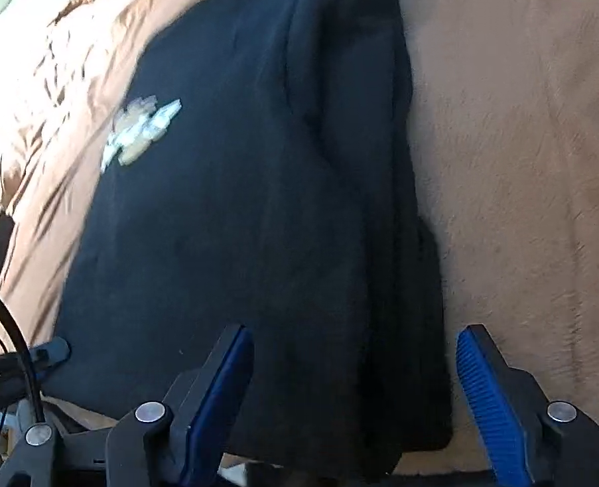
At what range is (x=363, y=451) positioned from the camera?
4.77 inches

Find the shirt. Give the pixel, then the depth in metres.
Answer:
(261,211), 0.172 metres

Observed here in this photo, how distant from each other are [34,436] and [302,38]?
0.653ft

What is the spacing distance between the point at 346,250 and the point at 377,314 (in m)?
0.024

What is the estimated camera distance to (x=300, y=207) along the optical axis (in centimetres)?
16.0

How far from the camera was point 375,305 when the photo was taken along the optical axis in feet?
0.443

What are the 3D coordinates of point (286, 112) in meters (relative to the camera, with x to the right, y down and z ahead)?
(-0.006, -0.058, 0.184)

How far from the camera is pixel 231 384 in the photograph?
9.7cm

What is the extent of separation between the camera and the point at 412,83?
171 mm

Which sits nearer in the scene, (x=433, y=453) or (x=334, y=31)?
(x=433, y=453)

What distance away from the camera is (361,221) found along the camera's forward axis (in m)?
0.146

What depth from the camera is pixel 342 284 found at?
0.457ft

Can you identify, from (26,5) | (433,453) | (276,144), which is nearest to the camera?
(433,453)

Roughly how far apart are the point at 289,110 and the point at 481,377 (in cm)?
14.1

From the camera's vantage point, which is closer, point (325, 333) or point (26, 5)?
point (325, 333)

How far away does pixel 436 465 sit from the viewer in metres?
0.121

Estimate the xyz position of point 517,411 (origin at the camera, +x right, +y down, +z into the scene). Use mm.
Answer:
(42, 34, 71)

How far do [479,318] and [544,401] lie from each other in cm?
5.2
